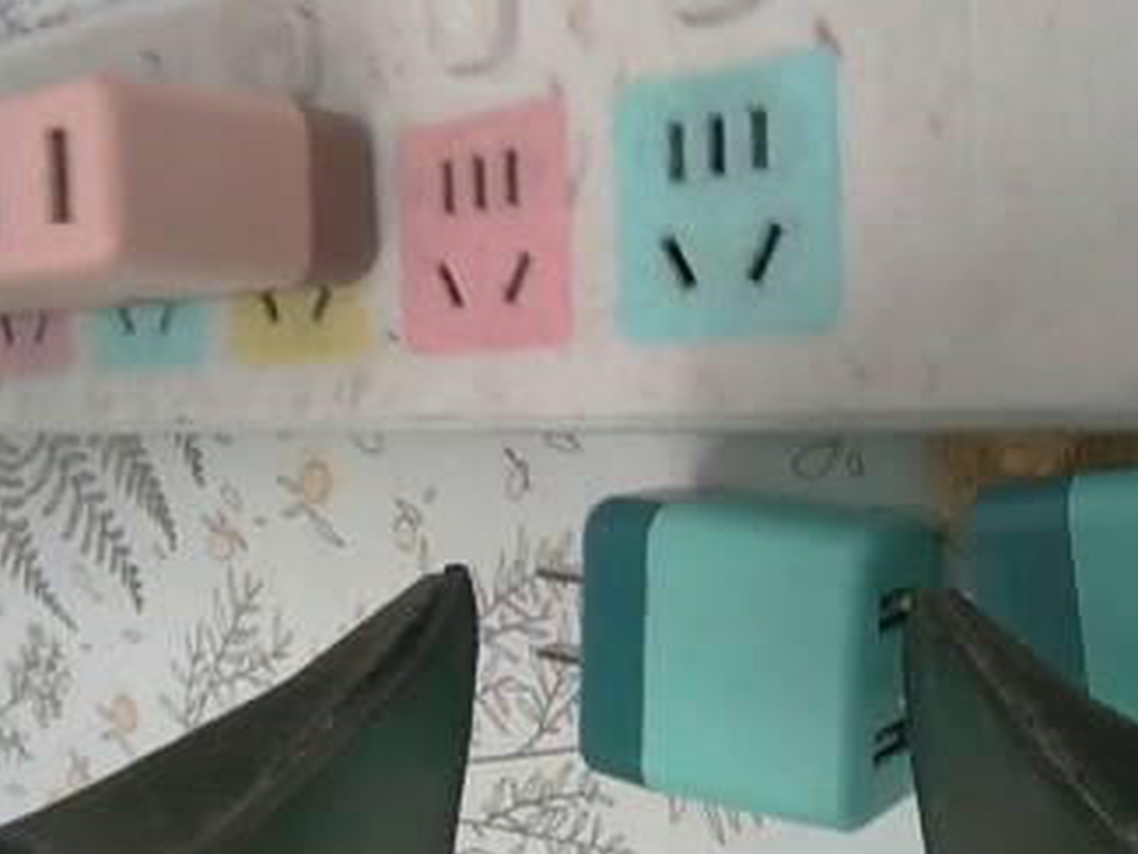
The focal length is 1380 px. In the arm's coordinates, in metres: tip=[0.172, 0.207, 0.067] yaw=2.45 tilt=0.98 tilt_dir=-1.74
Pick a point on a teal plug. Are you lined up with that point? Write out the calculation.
Teal plug: at (751, 663)
Spot straight below the gripper: (835, 583)
Gap right in the picture: about -0.012 m
Gap up in the picture: about -0.012 m
Picture right, in the arm's axes = (cos(yaw), sin(yaw)) = (cos(2.45), sin(2.45)) = (-0.770, 0.638)
Picture up, in the arm's axes = (-sin(yaw), cos(yaw)) = (-0.638, -0.770)
Move = gap right * picture right + gap up * picture up = -0.012 * (-0.770, 0.638) + (-0.012) * (-0.638, -0.770) = (0.017, 0.002) m
Goal = tip + move = (0.172, 0.207) + (0.017, 0.002) = (0.189, 0.209) m
Length of the move = sqrt(0.017^2 + 0.002^2) = 0.017 m
Lined up (within 0.02 m)? 0.017 < 0.02, so yes
